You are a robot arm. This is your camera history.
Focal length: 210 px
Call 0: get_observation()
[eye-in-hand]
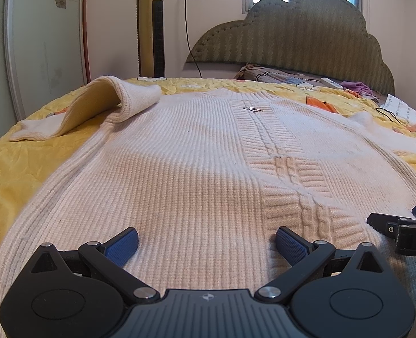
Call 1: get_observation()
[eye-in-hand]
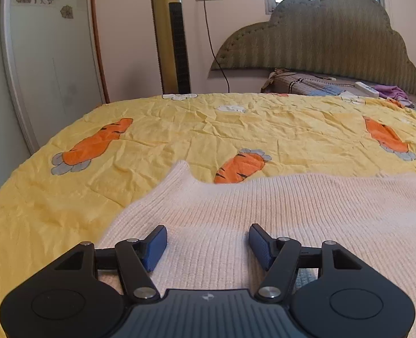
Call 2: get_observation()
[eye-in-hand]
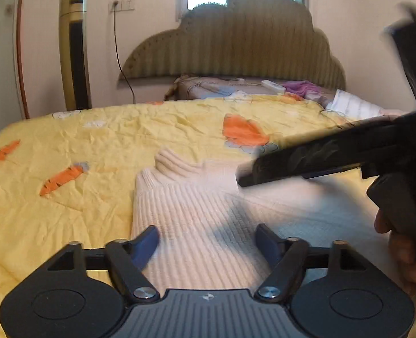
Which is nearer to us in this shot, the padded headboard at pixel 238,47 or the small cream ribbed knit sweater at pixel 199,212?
The small cream ribbed knit sweater, by the look of it.
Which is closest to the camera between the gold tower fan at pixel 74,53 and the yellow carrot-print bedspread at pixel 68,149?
Closer: the yellow carrot-print bedspread
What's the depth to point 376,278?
The camera is 5.1 centimetres from point 376,278.
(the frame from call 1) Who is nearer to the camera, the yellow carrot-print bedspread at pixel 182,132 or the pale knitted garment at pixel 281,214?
The pale knitted garment is nearer.
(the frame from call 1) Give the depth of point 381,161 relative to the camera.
It's roughly 25.2 centimetres from the lens.
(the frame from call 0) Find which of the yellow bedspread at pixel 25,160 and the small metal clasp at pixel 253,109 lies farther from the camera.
I think the small metal clasp.
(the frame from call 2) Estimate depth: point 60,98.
109.9 centimetres or so.
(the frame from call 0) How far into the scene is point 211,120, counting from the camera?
32.0 centimetres from the camera.
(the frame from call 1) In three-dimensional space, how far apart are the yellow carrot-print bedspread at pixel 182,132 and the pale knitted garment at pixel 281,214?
I'd say 23.8 centimetres.
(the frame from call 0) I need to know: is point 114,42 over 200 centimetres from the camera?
No
